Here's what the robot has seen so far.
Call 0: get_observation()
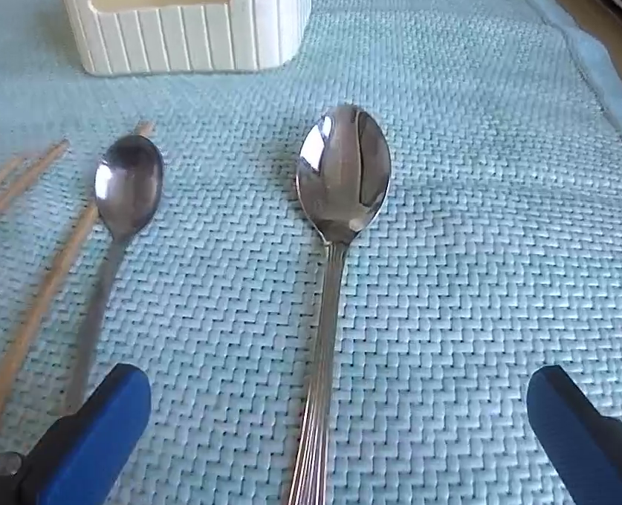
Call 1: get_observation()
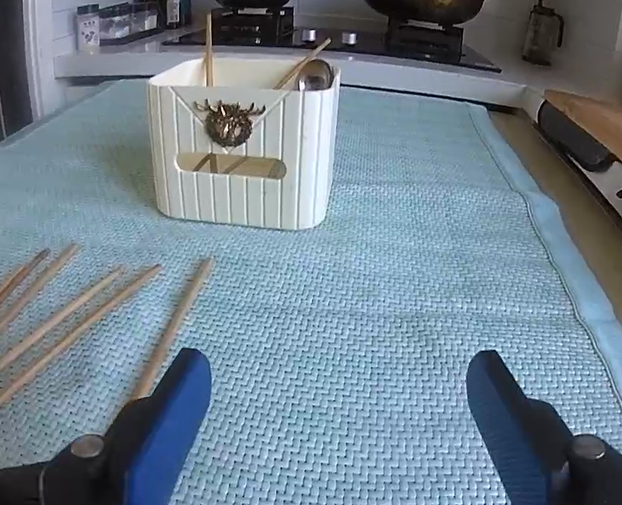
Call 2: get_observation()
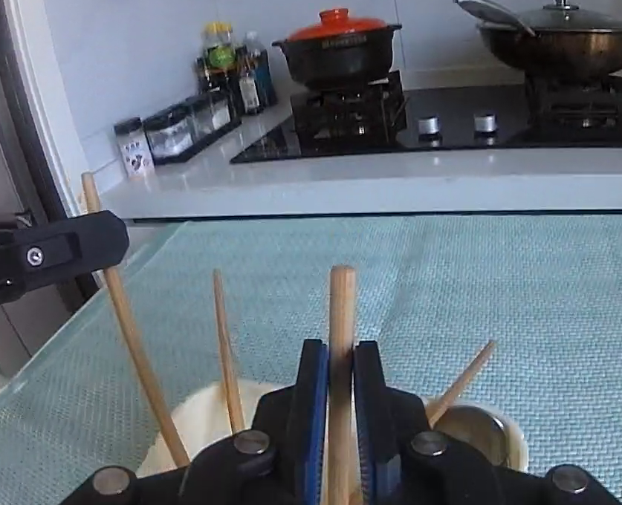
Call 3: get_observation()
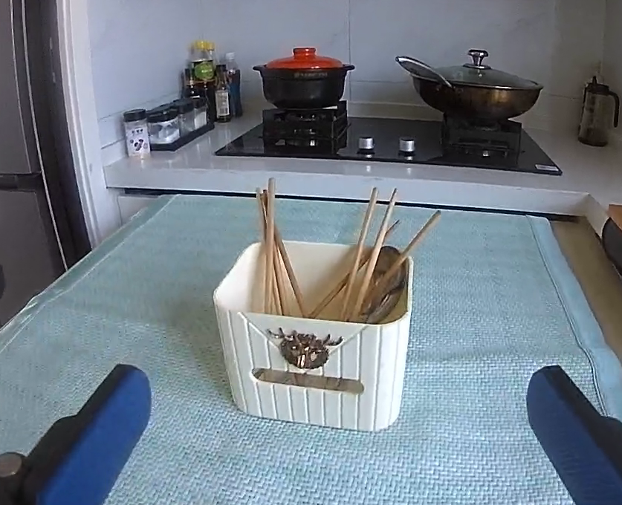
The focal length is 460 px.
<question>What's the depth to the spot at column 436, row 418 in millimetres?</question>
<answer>401</answer>
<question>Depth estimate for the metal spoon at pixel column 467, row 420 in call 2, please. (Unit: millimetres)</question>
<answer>174</answer>
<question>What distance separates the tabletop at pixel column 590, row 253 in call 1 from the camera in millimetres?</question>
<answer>392</answer>
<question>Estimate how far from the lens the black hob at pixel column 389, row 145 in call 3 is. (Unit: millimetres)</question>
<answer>1004</answer>
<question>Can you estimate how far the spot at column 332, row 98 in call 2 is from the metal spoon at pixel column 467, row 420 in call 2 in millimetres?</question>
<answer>740</answer>
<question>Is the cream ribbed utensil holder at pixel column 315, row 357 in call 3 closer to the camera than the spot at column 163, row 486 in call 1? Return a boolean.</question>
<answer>False</answer>
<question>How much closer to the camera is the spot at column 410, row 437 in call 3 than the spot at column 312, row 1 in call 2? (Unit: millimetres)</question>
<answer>628</answer>
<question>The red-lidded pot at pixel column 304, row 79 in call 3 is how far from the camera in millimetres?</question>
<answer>1013</answer>
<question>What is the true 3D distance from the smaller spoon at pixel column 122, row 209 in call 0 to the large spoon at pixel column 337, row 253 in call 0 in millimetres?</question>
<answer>94</answer>
